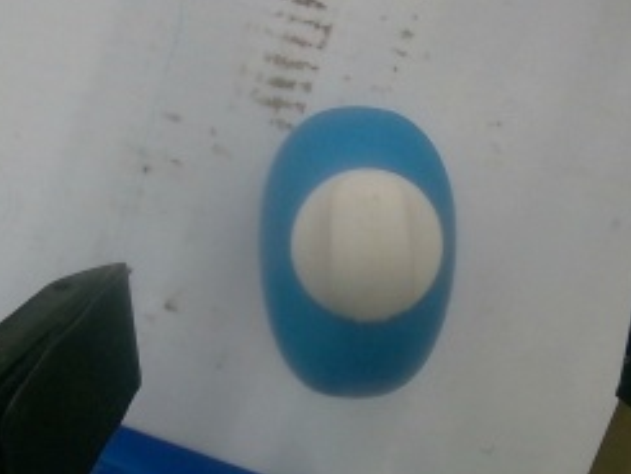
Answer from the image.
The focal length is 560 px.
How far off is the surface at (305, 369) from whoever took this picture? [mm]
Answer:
153 mm
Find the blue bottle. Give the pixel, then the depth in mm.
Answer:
(359, 261), 113 mm
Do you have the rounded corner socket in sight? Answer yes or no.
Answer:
no
